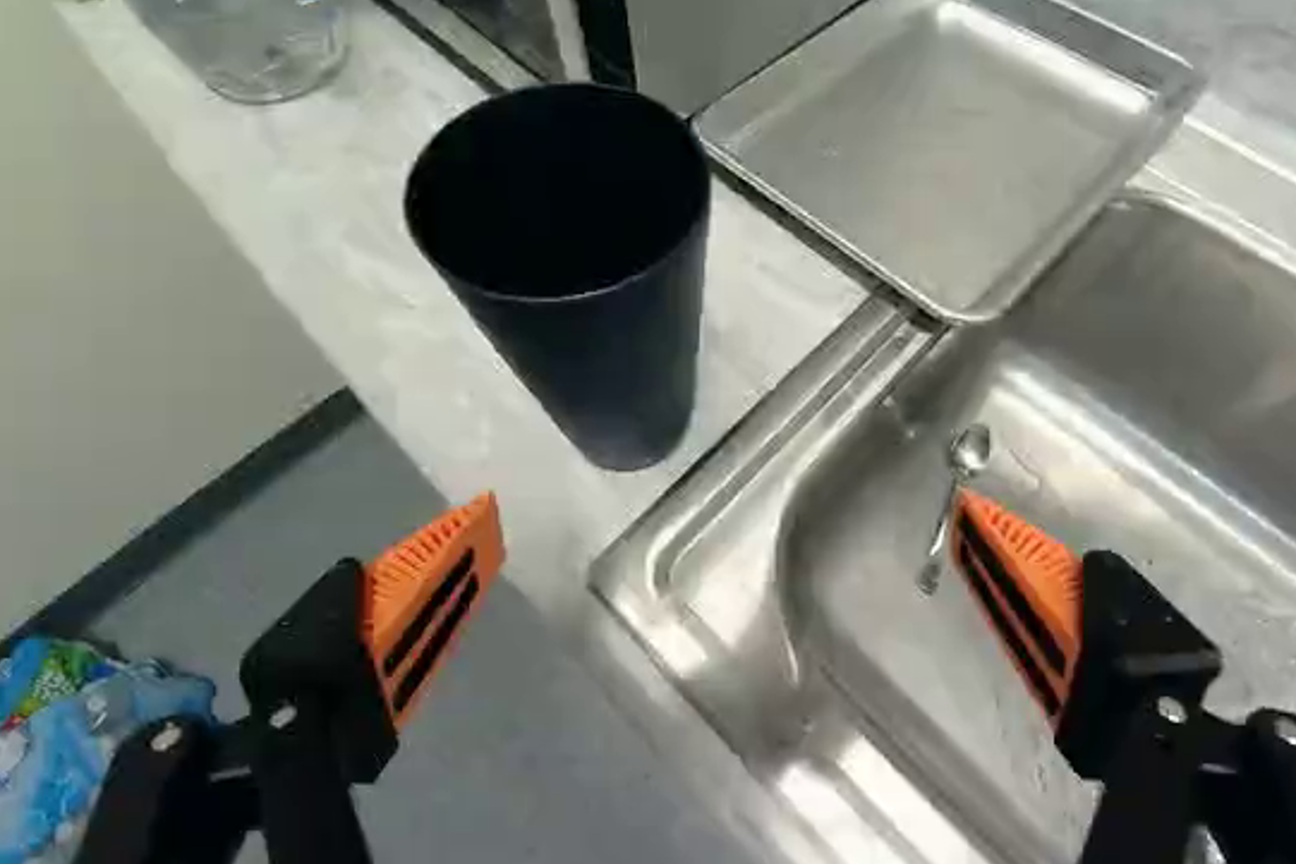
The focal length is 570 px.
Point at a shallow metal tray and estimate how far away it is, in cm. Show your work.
Location: (964, 118)
Opposite edges: (829, 24), (1093, 213)
Apparent span = √((1093 - 829)² + (213 - 24)²) = 325 px
Real span ≈ 23.5 cm
Distance from the camera = focal length × real span / apparent span = 570 × 23.5 / 325 = 41.2 cm
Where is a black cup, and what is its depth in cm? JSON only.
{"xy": [559, 202], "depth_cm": 21.8}
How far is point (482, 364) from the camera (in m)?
0.327
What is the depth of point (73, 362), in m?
0.734
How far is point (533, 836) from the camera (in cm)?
83.6
